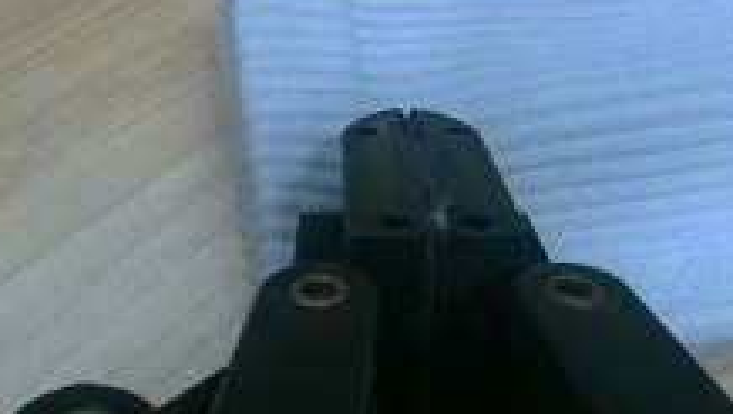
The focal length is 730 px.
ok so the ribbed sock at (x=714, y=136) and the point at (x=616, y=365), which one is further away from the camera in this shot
ribbed sock at (x=714, y=136)
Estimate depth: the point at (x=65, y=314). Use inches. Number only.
4.5
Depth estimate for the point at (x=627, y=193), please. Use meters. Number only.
0.099
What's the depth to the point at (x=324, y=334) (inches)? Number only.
2.7
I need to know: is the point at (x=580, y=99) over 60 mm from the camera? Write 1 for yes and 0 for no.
1
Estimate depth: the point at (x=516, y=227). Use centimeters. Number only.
7.9
